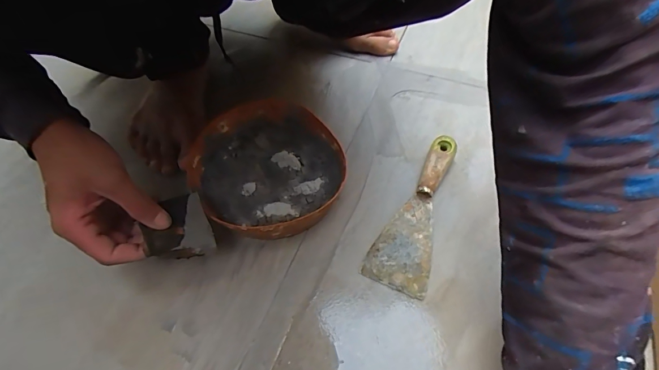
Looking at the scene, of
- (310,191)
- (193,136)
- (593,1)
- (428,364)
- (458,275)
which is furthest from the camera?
(193,136)

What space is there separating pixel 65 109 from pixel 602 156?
418mm

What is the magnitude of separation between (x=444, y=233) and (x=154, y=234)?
30.0 cm

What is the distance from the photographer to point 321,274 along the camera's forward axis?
0.39m

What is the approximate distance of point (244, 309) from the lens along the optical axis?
1.215ft

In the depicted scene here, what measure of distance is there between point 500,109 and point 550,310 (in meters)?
0.14

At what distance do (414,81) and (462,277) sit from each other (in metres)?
0.31

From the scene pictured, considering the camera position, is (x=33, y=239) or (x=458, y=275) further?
(x=33, y=239)

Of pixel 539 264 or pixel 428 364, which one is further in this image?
pixel 428 364

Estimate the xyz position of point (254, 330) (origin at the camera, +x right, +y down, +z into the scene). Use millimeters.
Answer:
(-74, 142, 359)

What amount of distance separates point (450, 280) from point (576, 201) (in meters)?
0.18

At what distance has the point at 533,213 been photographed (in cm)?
24.8

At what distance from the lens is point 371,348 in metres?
0.34

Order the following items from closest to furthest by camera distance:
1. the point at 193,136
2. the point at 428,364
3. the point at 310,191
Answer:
the point at 428,364 → the point at 310,191 → the point at 193,136

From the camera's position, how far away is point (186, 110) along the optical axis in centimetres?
49.2

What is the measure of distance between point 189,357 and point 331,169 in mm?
247

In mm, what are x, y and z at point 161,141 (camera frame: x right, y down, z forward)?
(-219, -57, 476)

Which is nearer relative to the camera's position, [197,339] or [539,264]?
[539,264]

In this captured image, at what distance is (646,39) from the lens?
194 millimetres

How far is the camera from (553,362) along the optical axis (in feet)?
0.75

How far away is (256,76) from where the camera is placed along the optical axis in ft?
1.97

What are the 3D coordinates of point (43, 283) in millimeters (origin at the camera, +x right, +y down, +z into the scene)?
(-313, 107, 400)

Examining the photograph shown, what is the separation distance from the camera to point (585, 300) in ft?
0.72
